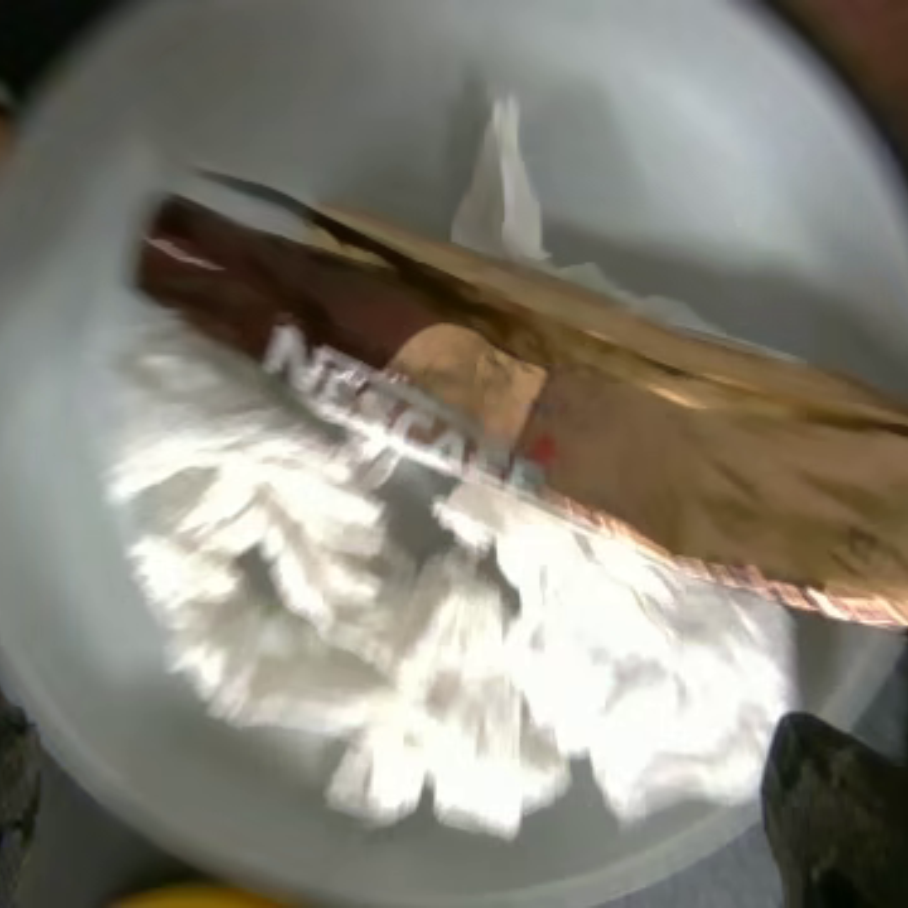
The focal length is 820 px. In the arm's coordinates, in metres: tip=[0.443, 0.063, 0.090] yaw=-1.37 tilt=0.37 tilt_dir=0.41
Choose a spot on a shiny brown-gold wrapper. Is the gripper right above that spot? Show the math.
Shiny brown-gold wrapper: at (715, 452)
Where the gripper would land: (426, 593)
Gap right in the picture: about 0.050 m
Gap up in the picture: about 0.032 m
Picture right, in the arm's axes = (cos(yaw), sin(yaw)) = (cos(-1.37), sin(-1.37)) = (0.199, -0.980)
Picture up, in the arm's axes = (-sin(yaw), cos(yaw)) = (0.980, 0.199)
Move = gap right * picture right + gap up * picture up = 0.050 * (0.199, -0.980) + 0.032 * (0.980, 0.199) = (0.041, -0.043) m
Target = tip + move = (0.443, 0.063) + (0.041, -0.043) = (0.484, 0.020) m
Distance to move = sqrt(0.041^2 + (-0.043)^2) = 0.059 m
Lined up (within 0.02 m)? 0.059 >= 0.02, so no
